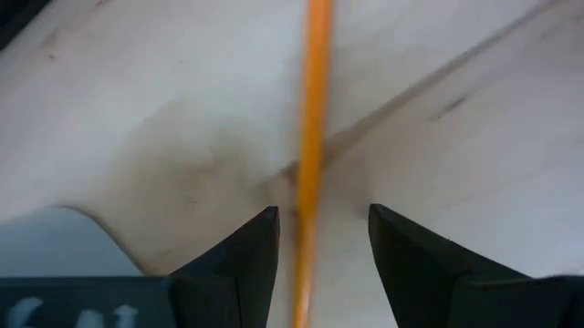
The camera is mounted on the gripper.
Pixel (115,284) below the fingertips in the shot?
Yes.
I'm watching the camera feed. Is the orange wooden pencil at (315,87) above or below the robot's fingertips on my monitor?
Above.
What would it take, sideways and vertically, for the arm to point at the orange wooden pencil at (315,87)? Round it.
Left by 0 centimetres; up by 5 centimetres.
